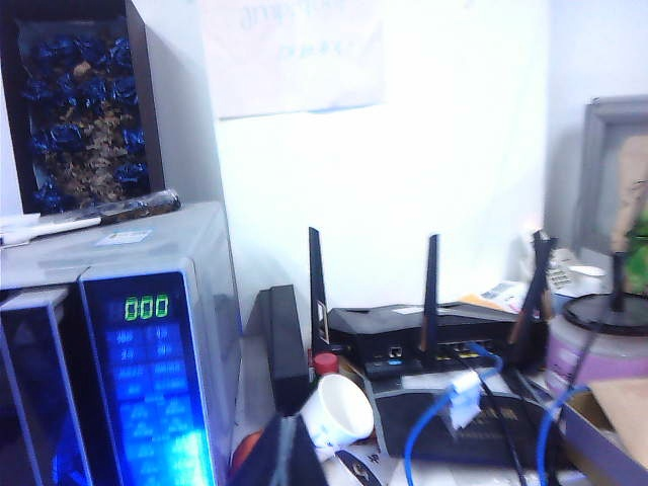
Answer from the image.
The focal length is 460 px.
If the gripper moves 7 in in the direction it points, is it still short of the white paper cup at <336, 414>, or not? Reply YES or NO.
YES
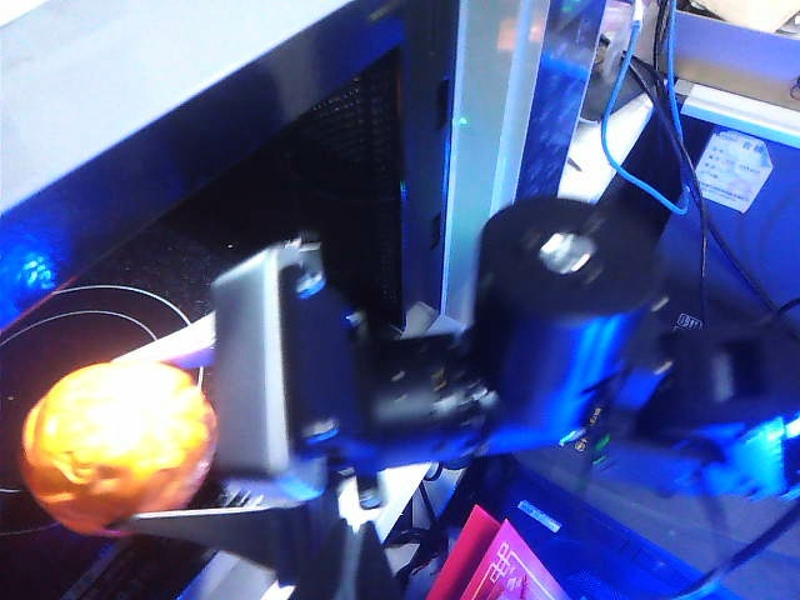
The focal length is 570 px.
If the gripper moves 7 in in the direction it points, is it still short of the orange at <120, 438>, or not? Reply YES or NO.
NO
